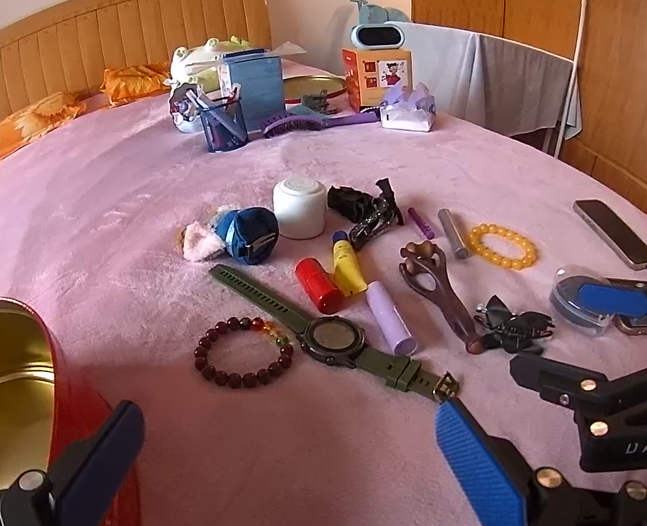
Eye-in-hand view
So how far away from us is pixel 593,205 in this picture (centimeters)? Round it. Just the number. 44
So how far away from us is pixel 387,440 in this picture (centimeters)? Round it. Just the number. 19
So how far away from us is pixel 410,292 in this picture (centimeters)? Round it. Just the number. 32
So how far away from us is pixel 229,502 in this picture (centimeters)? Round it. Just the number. 16
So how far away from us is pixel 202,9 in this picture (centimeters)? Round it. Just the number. 141
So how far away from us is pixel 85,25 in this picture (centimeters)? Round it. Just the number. 117
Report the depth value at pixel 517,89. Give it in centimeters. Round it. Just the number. 113
